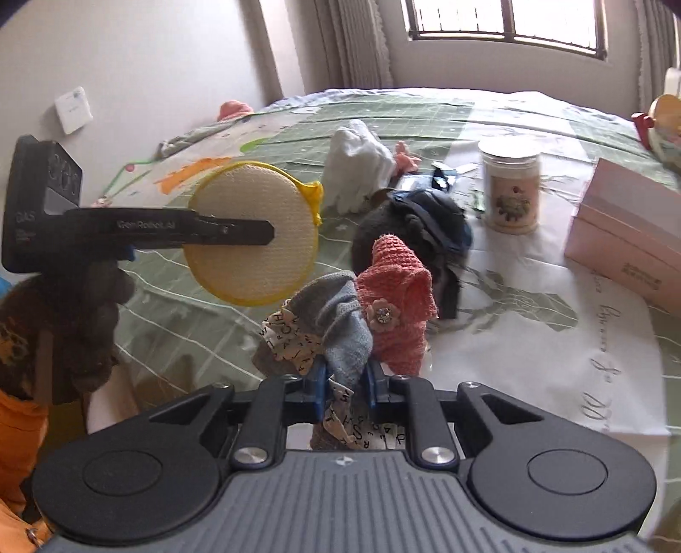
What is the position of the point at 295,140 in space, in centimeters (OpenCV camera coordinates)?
(-12.8, -37.9, 75.4)

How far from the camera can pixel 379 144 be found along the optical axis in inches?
15.77

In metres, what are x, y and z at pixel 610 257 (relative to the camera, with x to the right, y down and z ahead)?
(0.274, -0.030, 0.242)

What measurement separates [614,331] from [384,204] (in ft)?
0.86

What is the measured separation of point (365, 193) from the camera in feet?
1.34

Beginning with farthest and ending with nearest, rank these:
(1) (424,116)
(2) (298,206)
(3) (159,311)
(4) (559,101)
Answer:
(4) (559,101) > (1) (424,116) > (3) (159,311) > (2) (298,206)

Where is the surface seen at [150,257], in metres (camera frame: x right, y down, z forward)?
(-0.307, -0.046, 0.433)

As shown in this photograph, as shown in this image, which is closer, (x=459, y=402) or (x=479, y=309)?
(x=459, y=402)

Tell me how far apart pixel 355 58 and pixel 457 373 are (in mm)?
2303

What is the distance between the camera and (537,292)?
263 millimetres

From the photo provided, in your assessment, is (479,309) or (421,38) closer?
(479,309)

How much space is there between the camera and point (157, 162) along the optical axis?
1.02m

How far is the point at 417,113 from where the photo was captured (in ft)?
2.59

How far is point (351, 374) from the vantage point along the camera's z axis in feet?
0.36

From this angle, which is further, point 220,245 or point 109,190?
point 109,190

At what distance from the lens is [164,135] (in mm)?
1148

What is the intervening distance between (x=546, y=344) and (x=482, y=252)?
13.3 centimetres

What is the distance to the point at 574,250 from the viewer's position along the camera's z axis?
0.28 meters

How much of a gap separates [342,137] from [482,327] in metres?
0.30

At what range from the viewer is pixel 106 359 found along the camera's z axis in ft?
0.54

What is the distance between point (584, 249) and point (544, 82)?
200.1 centimetres

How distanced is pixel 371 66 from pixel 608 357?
226.5 cm

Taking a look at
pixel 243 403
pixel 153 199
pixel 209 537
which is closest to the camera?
pixel 209 537
